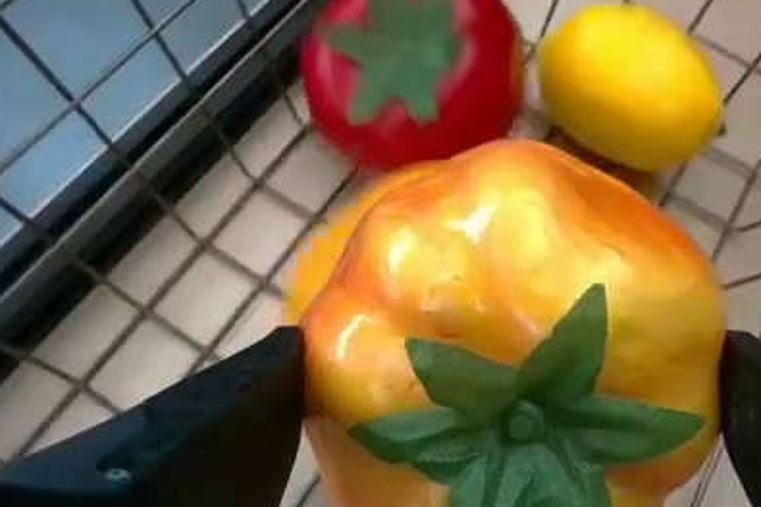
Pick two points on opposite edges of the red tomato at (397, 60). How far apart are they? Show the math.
Real span ≈ 6.8 cm
Opposite edges: (304, 80), (519, 36)
Span in the image = √((519 - 304)² + (80 - 36)²) = 219 px
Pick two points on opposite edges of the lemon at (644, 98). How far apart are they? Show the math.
Real span ≈ 6.7 cm
Opposite edges: (542, 42), (714, 137)
Span in the image = √((714 - 542)² + (137 - 42)²) = 196 px
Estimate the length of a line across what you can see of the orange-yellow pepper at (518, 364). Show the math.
Real span ≈ 6.6 cm
Opposite edges: (305, 364), (719, 364)
Span in the image = 719 - 305 = 414 px
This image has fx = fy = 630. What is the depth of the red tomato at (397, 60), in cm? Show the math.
Distance from the camera = focal length × real span / span in the image = 630 × 6.8 / 219 = 19.6 cm
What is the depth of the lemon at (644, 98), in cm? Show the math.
Distance from the camera = focal length × real span / span in the image = 630 × 6.7 / 196 = 21.5 cm
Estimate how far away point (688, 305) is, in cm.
9.6
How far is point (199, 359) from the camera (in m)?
0.197
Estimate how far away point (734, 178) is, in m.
0.248
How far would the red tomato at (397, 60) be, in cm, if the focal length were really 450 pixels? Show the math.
Distance from the camera = focal length × real span / span in the image = 450 × 6.8 / 219 = 14.0 cm
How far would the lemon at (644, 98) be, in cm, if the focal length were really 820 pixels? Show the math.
Distance from the camera = focal length × real span / span in the image = 820 × 6.7 / 196 = 28.0 cm
